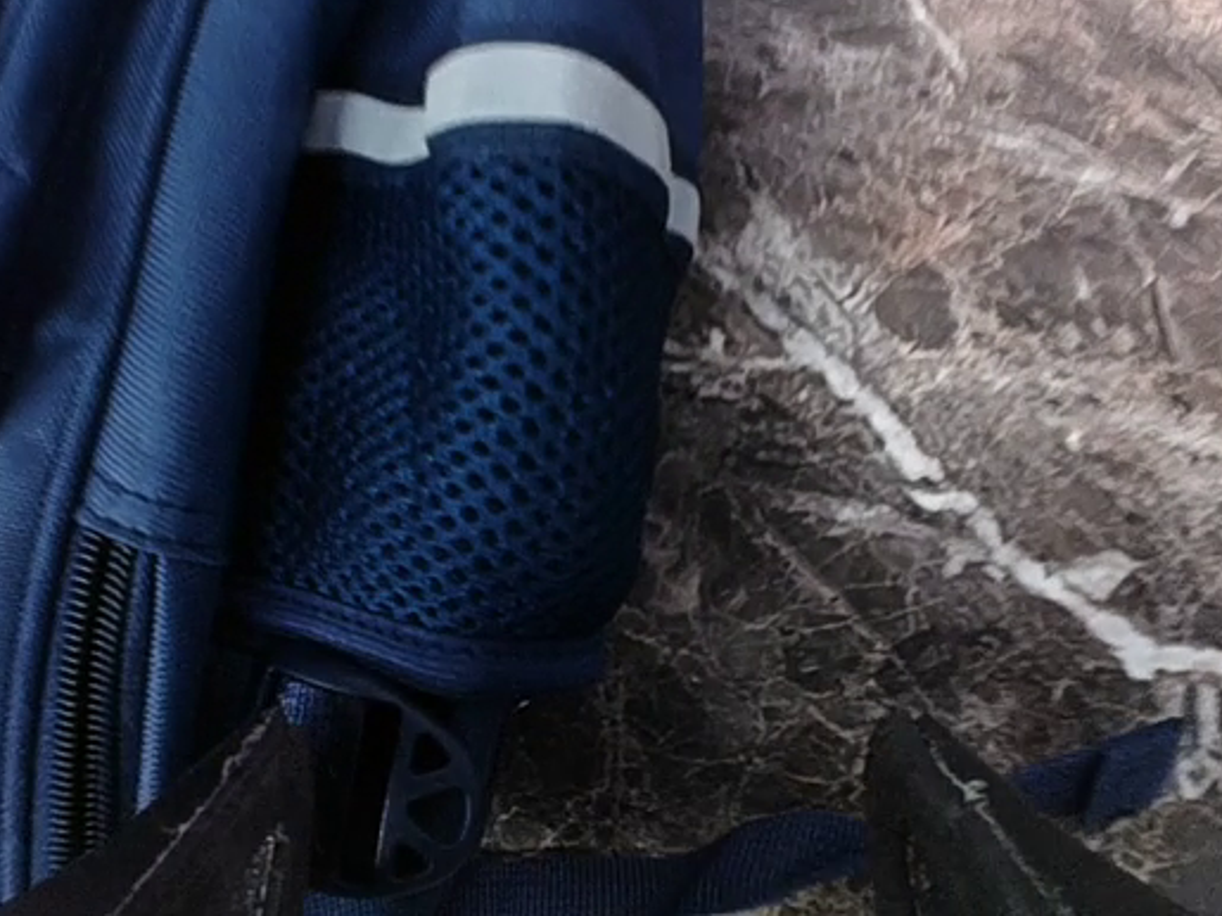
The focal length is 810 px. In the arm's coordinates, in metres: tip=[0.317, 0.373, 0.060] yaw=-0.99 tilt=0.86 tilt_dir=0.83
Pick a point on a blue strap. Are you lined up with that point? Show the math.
Blue strap: pixel (703, 874)
Going straight down, the gripper lands at: (662, 729)
Offset right in the image ~ 0.009 m
Offset up in the image ~ -0.024 m
Image right, in the arm's axes = (cos(yaw), sin(yaw)) = (cos(-0.99), sin(-0.99)) = (0.549, -0.836)
Image up, in the arm's axes = (-sin(yaw), cos(yaw)) = (0.836, 0.549)
Move = offset right * image right + offset up * image up = 0.009 * (0.549, -0.836) + (-0.024) * (0.836, 0.549) = (-0.015, -0.021) m
New position = tip + move = (0.317, 0.373) + (-0.015, -0.021) = (0.302, 0.352) m
Length of the move = sqrt((-0.015)**2 + (-0.021)**2) = 0.026 m
Lined up (within 0.02 m)? 0.026 >= 0.02, so no
